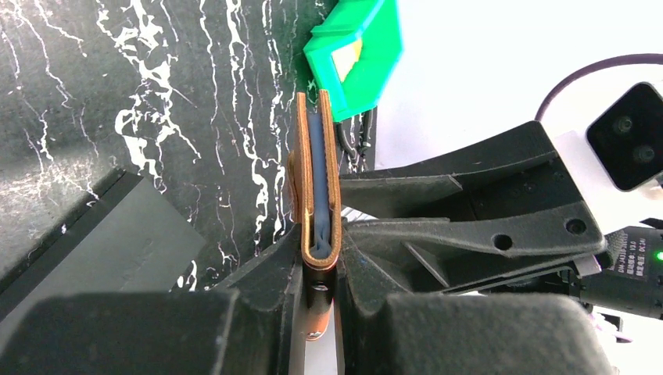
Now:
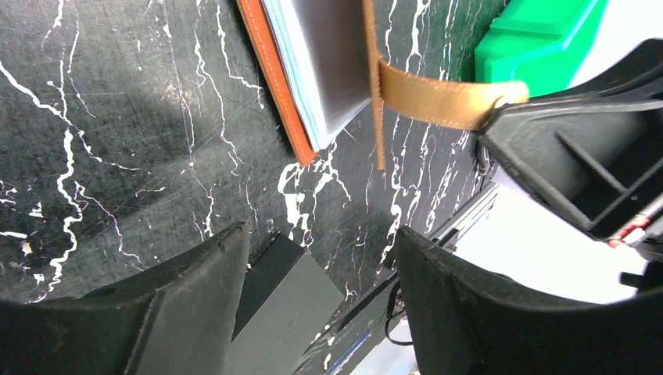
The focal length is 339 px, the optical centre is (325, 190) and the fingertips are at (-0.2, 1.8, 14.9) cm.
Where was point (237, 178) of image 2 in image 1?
[69, 110]
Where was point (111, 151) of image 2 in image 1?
out of view
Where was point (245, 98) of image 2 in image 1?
[67, 44]
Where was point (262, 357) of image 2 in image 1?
[114, 281]
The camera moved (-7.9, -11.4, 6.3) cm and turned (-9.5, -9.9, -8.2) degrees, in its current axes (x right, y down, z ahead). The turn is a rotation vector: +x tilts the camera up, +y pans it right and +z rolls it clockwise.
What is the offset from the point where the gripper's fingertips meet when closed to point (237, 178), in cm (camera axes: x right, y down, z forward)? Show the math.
Same point in image 1: (69, 110)
Lens distortion: small
With the camera's turn undone = (69, 110) rotated by (9.5, 9.9, 8.2) degrees = (156, 29)
Parallax in y = 29 - 178 = -149 px
Pixels from centre = 29 - 190 = -161 px
Depth = (focal length * move down - pixels from centre * move ahead) / parallax = (339 * (-11.4) - (-161) * 6.3) / (-149) = (-3864.6 - (-1014.3)) / (-149) = -2850.3 / (-149) = 19.1 cm
Right of the camera = (x - centre x) * depth / focal length = (237 - 325) * 19.1 / 339 = -5.0 cm
Down from the camera = (y - centre y) * depth / focal length = (178 - 190) * 19.1 / 339 = -0.7 cm
Offset = (right, down, depth) - fingertips = (-5.0, -0.7, 19.1) - (-0.2, 1.8, 14.9) = (-4.8, -2.5, 4.2) cm
Between the fingers? no
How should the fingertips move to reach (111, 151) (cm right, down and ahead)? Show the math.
Same point in image 1: out of view, so can't triangulate
Depth by eye ~ 13.3 cm
Right of the camera = (x - centre x) * depth / focal length = (111 - 325) * 13.3 / 339 = -8.4 cm
Down from the camera = (y - centre y) * depth / focal length = (151 - 190) * 13.3 / 339 = -1.5 cm
Offset = (right, down, depth) - fingertips = (-8.4, -1.5, 13.3) - (-0.2, 1.8, 14.9) = (-8.2, -3.3, -1.6) cm
Between the fingers? no
